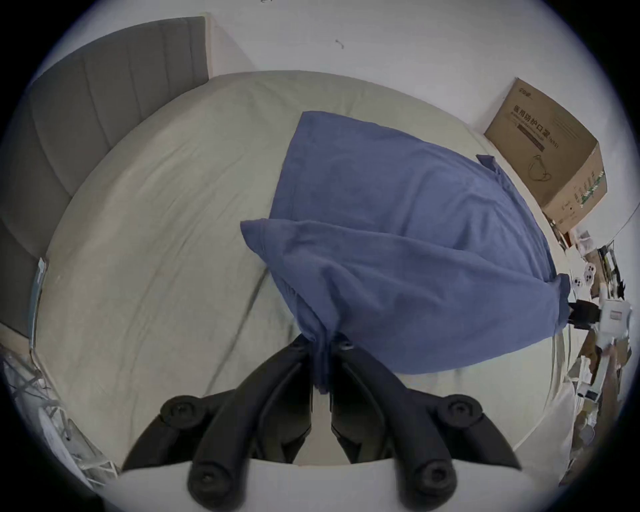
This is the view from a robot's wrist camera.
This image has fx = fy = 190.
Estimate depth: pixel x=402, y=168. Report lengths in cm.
23.0 cm.
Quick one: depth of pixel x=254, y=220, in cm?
15.3 cm.
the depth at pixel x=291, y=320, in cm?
12.5 cm.
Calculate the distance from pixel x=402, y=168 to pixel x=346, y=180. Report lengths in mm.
99 mm.
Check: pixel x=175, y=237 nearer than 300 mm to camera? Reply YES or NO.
YES.
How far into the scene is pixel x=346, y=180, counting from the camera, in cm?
19.9 cm.
